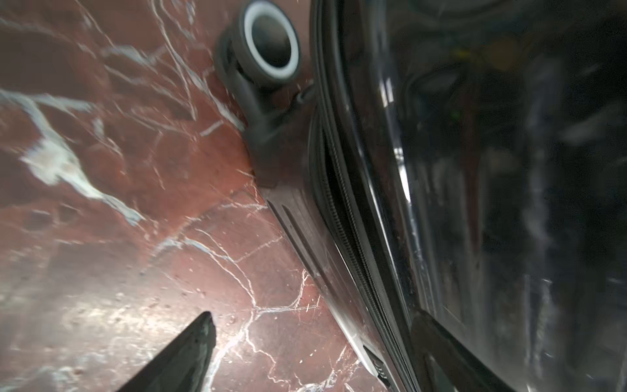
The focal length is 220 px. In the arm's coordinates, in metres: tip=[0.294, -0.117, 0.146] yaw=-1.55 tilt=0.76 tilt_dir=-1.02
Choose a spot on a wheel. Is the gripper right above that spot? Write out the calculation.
Wheel: pixel (264, 38)
Spot straight below the gripper: (219, 242)
Offset right in the image ≈ 0.024 m
Offset up in the image ≈ 0.149 m
Image right, in the arm's axes = (cos(yaw), sin(yaw)) = (cos(-1.55), sin(-1.55)) = (0.021, -1.000)
Image up, in the arm's axes = (-sin(yaw), cos(yaw)) = (1.000, 0.021)
Move = offset right × image right + offset up × image up = 0.024 × (0.021, -1.000) + 0.149 × (1.000, 0.021) = (0.150, -0.021) m
Goal = tip + move = (0.294, -0.117) + (0.150, -0.021) = (0.444, -0.138) m
Distance to move = √(0.150² + (-0.021)²) = 0.151 m
Lined up (within 0.02 m)? 0.151 ≥ 0.02, so no
